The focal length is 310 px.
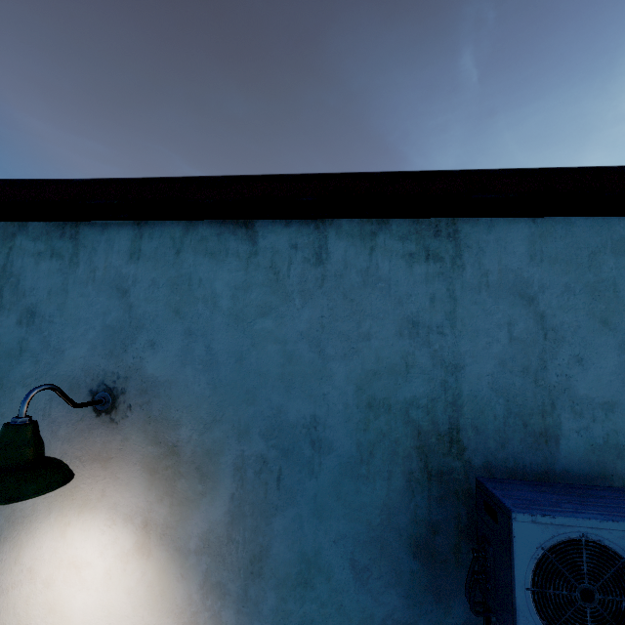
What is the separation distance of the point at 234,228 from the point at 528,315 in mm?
1846

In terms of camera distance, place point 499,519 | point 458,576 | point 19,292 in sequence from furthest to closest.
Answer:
point 19,292
point 458,576
point 499,519

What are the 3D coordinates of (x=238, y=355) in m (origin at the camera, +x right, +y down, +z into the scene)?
(-0.45, 0.27, 1.92)

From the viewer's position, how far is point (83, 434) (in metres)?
1.96

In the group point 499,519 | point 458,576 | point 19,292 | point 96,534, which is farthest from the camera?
point 19,292

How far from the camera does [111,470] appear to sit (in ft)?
6.26

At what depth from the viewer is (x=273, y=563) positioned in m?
1.74

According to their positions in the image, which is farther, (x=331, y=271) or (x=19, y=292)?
(x=19, y=292)

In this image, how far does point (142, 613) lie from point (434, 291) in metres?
2.50

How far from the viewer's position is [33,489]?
1333mm

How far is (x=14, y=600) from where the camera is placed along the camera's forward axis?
73.4 inches

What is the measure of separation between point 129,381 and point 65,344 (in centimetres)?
52

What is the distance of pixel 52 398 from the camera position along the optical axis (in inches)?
79.1

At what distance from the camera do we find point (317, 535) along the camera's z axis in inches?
68.4

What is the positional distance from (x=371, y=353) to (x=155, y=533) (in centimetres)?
165

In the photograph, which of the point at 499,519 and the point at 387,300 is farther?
the point at 387,300

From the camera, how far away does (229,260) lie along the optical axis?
6.60ft

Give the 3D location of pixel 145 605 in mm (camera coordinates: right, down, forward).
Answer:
(-955, 1674, 1782)

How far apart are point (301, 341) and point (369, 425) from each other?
0.62 metres

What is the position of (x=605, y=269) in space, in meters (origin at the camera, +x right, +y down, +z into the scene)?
(1.66, -0.25, 1.77)

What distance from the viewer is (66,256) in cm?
214

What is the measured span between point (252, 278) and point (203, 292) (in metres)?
0.33

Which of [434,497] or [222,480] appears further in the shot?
[222,480]
